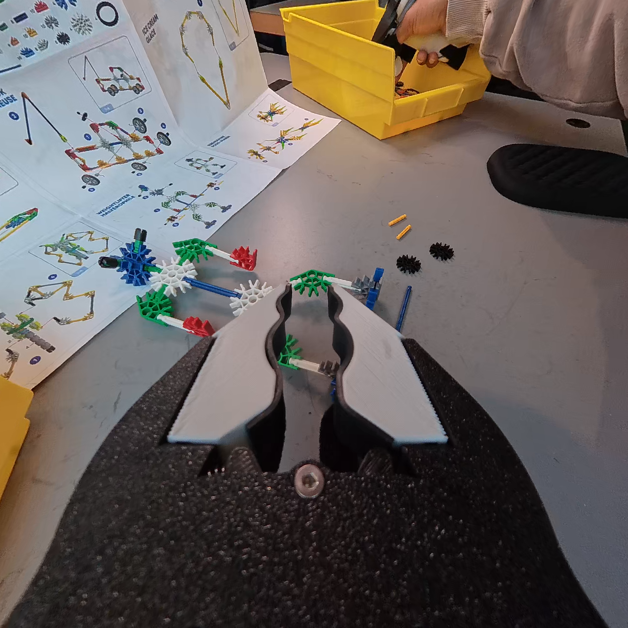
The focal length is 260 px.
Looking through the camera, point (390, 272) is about 0.253 m away.
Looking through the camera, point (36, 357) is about 0.198 m away.
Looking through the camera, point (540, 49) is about 0.308 m away.
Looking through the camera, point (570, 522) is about 0.148 m away.
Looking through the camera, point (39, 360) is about 0.197 m away.
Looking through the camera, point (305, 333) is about 0.215 m away.
